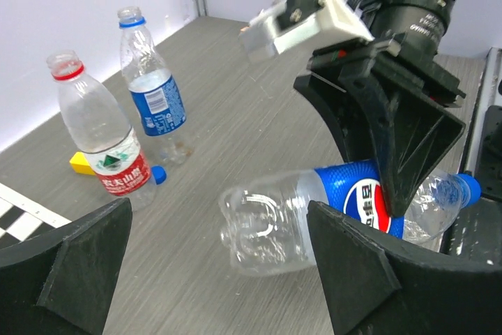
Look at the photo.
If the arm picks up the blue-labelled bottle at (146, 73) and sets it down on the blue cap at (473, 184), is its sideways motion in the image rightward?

yes

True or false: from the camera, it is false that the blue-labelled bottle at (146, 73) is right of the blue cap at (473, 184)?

true

